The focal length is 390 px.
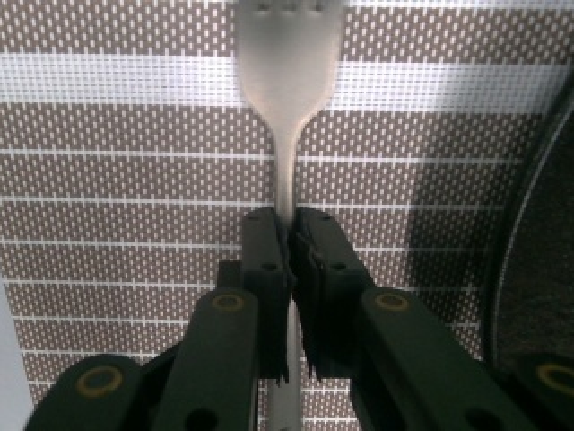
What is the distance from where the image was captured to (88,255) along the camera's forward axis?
0.107 m

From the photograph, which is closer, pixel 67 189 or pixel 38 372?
pixel 67 189

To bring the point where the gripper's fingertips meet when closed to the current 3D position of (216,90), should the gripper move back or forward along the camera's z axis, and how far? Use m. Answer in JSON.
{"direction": "back", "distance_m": 0.020}

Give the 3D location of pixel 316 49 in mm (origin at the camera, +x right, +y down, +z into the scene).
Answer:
(6, -37, 88)

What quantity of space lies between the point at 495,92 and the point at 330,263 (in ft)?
0.206

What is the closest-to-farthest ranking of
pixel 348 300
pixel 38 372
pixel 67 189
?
pixel 348 300 < pixel 67 189 < pixel 38 372

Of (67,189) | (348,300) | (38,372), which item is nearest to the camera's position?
(348,300)

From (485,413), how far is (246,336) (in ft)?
0.109

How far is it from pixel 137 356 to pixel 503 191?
0.119 m

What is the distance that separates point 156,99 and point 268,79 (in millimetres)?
28

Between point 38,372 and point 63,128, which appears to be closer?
point 63,128

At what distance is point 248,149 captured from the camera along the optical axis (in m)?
0.100

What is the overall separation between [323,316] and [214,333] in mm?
24

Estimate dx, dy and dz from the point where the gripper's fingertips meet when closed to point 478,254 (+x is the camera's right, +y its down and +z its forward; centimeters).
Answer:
(5.6, 0.5, 0.4)

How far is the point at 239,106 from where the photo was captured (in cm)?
9.5

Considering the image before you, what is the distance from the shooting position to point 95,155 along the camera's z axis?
0.096m

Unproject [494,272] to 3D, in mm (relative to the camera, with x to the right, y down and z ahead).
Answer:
(47, 13, 93)

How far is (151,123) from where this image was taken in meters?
0.095

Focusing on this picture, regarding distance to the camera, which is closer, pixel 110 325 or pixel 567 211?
pixel 567 211

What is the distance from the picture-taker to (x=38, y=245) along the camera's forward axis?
0.344 feet

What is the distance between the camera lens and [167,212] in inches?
4.11

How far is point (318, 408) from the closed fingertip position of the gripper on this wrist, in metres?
0.069

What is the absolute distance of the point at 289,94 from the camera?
0.092 meters

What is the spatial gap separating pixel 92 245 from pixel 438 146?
0.321 ft

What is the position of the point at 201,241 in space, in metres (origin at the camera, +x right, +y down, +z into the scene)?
(-0.024, 0.007, 0.108)

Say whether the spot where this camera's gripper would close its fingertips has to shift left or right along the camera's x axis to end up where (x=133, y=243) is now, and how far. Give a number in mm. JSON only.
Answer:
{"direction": "left", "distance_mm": 42}

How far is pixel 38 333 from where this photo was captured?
116 millimetres
